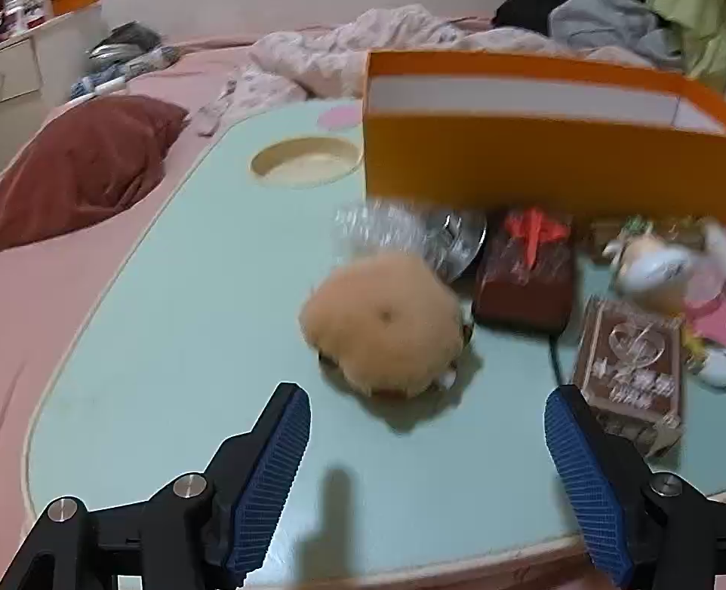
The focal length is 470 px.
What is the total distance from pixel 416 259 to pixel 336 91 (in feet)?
2.340

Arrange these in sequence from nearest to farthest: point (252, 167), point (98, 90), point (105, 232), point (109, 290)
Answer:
point (109, 290), point (252, 167), point (105, 232), point (98, 90)

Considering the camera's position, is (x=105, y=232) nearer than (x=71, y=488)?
No

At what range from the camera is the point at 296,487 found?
0.138 m

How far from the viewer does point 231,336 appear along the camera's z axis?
0.189 m

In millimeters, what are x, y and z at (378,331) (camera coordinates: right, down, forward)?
(5, 11, 144)

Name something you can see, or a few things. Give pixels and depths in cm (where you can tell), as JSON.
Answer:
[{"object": "dark red packet", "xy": [526, 275], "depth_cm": 16.3}, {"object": "pale mint-green lap bench", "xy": [186, 328], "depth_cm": 19.3}, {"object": "crinkled clear plastic bag", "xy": [405, 234]}, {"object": "tan round plush toy", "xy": [386, 324], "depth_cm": 14.5}, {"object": "brown printed carton", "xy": [632, 366], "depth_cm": 13.5}]

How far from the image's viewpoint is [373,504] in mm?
133

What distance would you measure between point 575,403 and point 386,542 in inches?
2.69

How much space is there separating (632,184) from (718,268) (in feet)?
0.211

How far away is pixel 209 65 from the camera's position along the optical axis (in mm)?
1234

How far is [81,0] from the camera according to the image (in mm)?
1107

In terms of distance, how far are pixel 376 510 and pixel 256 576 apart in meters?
0.042

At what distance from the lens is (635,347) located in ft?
0.461

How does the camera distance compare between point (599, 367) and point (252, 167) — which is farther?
point (252, 167)

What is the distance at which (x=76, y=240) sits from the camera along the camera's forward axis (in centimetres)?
68.1

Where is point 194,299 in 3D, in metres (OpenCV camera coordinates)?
(-0.078, 0.002, 0.206)

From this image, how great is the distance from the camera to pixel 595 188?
20.0 centimetres
